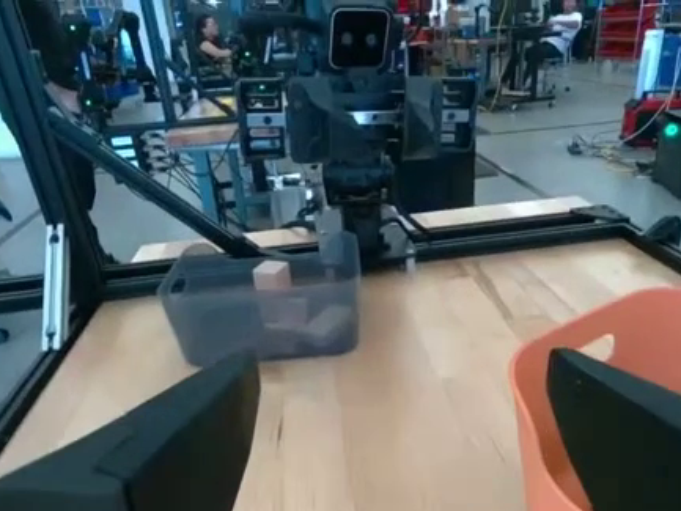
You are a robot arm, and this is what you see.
- If the camera image were accidentally flipped horizontally twice, which side of the gripper would the tan block at 274,275 be on, left or right?
- Left.
- On which side of the tan block at 274,275, left or right as the camera sees it, should a brace go so it doesn't tip when the gripper pushes it sideways?
- Left.
